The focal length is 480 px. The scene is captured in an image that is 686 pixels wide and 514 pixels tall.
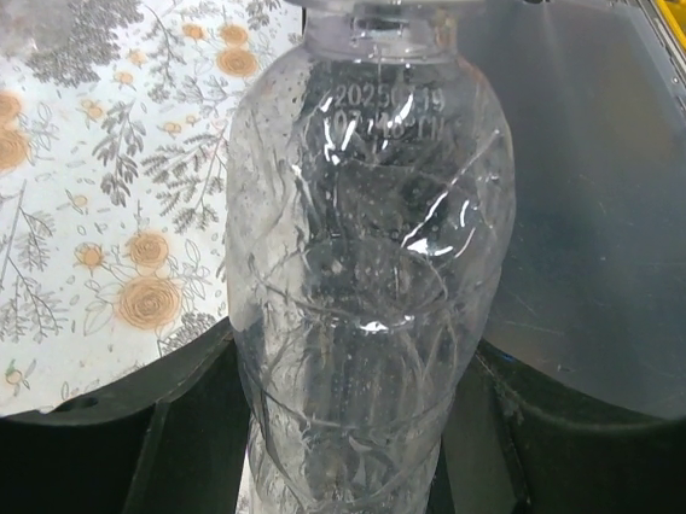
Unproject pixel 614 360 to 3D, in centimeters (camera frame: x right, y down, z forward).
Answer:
(23.8, 9.0, 40.7)

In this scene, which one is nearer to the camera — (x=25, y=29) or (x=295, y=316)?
(x=295, y=316)

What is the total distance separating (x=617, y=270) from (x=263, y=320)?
0.477m

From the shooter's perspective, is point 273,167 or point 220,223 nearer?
point 273,167

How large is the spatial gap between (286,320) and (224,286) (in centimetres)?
28.3

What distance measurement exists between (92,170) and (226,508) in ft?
1.093

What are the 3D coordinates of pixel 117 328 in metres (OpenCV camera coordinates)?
(-0.150, 0.048, 0.315)

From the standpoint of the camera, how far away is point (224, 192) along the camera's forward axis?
38.8 centimetres

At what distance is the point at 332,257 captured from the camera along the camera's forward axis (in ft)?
0.230

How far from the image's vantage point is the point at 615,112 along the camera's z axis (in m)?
0.596

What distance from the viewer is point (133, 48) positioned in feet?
1.438

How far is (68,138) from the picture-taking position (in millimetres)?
376

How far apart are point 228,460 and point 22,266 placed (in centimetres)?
28.6

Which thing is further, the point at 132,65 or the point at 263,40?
the point at 263,40

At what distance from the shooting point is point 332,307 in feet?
0.235

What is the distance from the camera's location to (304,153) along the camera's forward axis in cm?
7.0

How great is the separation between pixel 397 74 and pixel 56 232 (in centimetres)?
34.2

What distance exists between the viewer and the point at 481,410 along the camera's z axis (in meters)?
0.089

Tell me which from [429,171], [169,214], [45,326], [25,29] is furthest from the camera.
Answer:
[25,29]

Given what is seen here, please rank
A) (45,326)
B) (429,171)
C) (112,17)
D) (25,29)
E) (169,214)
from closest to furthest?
(429,171) → (45,326) → (169,214) → (25,29) → (112,17)

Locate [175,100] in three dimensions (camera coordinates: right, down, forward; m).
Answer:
(-0.148, -0.139, 0.422)

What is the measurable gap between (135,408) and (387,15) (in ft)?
0.225

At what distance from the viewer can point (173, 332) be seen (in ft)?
1.061
